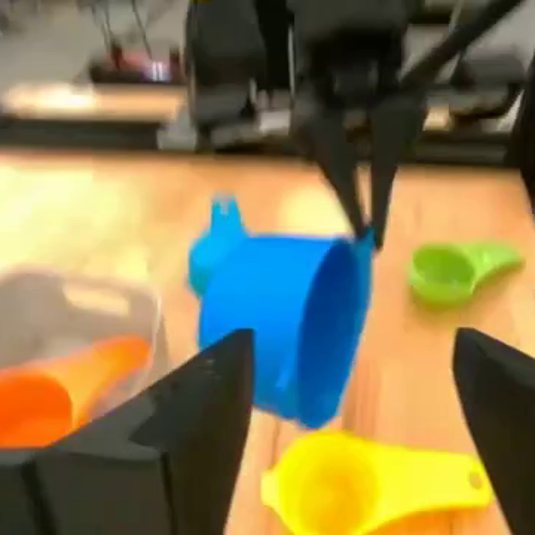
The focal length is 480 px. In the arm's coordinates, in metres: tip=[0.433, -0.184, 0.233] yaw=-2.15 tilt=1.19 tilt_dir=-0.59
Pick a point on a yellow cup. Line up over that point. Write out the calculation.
Yellow cup: pixel (347, 483)
Spot straight below the gripper: below the picture
Offset right in the picture ≈ 0.015 m
Offset up in the picture ≈ 0.065 m
Picture right, in the arm's axes = (cos(yaw), sin(yaw)) = (cos(-2.15), sin(-2.15)) = (-0.547, -0.837)
Picture up, in the arm's axes = (-sin(yaw), cos(yaw)) = (0.837, -0.547)
Move = offset right · picture right + offset up · picture up = 0.015 · (-0.547, -0.837) + 0.065 · (0.837, -0.547) = (0.046, -0.048) m
Target = tip + move = (0.433, -0.184) + (0.046, -0.048) = (0.479, -0.232) m
Distance to move = √(0.046² + (-0.048)²) = 0.066 m
Lined up already (within 0.02 m)? 0.066 ≥ 0.02, so no
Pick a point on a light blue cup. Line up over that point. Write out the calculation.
Light blue cup: pixel (284, 283)
Spot straight below the gripper: below the picture
Offset right in the picture ≈ -0.019 m
Offset up in the picture ≈ 0.060 m
Picture right, in the arm's axes = (cos(yaw), sin(yaw)) = (cos(-2.15), sin(-2.15)) = (-0.547, -0.837)
Picture up, in the arm's axes = (-sin(yaw), cos(yaw)) = (0.837, -0.547)
Move = offset right · picture right + offset up · picture up = -0.019 · (-0.547, -0.837) + 0.060 · (0.837, -0.547) = (0.061, -0.017) m
Target = tip + move = (0.433, -0.184) + (0.061, -0.017) = (0.494, -0.201) m
Distance to move = √(0.061² + (-0.017)²) = 0.063 m
Lined up already (within 0.02 m)? 0.063 ≥ 0.02, so no
